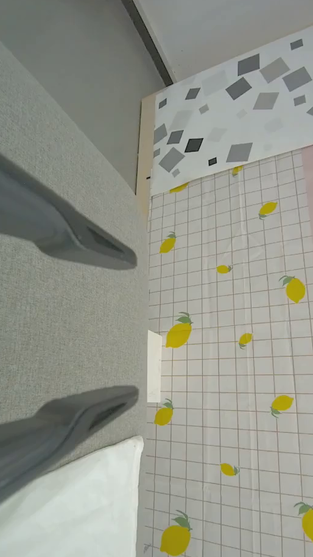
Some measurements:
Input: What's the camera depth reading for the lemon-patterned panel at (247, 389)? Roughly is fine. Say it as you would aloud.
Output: Eight hundred twenty-seven millimetres
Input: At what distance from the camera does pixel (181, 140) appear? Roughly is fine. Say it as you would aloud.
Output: One thousand two hundred eighty-eight millimetres
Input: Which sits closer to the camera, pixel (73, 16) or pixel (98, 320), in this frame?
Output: Pixel (98, 320)
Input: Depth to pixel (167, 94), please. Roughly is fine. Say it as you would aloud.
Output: One thousand four hundred forty-three millimetres
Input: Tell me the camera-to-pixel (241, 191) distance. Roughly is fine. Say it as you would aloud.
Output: One thousand sixty-eight millimetres
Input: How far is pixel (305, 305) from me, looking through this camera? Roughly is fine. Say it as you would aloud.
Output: Eight hundred forty-one millimetres
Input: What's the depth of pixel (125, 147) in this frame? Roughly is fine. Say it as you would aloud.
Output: One thousand three hundred eighteen millimetres
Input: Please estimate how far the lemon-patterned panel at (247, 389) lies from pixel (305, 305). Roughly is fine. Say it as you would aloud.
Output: Two hundred eighty-seven millimetres
